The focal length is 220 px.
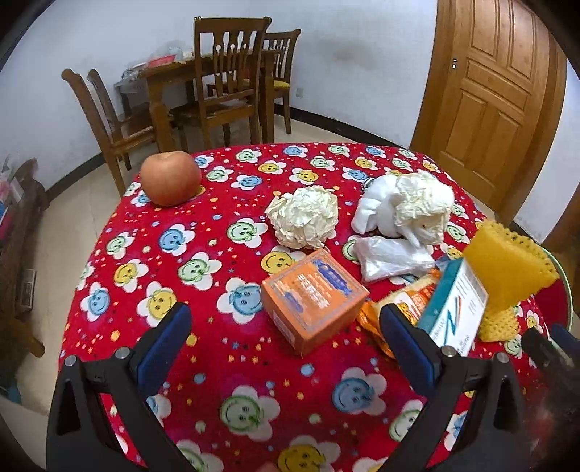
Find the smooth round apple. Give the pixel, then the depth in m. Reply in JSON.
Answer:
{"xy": [170, 177], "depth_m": 0.216}

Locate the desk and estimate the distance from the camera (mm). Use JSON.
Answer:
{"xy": [119, 308], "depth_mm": 148}

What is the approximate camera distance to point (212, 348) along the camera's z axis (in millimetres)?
138

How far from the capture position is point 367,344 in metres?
0.142

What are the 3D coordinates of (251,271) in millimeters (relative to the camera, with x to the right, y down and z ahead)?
(-30, 26, 183)

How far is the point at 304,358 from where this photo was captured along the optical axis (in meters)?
0.136

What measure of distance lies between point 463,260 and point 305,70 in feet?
6.960

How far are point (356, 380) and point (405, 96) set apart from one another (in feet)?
5.659

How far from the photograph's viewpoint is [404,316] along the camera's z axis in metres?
0.087

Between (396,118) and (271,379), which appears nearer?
(271,379)

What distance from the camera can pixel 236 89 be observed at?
3.130ft

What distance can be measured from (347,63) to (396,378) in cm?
193.8

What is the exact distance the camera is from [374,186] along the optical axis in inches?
7.83

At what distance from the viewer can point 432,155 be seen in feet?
4.705

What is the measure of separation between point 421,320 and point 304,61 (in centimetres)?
215.8

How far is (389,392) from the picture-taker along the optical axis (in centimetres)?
11.5

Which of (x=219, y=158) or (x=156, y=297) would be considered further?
(x=219, y=158)

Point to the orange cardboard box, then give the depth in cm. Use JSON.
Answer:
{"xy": [313, 301], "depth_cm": 11.9}

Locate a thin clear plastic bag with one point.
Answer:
(391, 256)

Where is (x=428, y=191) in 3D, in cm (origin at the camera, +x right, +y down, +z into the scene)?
(10.5, -3.7, 13.9)

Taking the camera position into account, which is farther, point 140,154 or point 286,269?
point 140,154
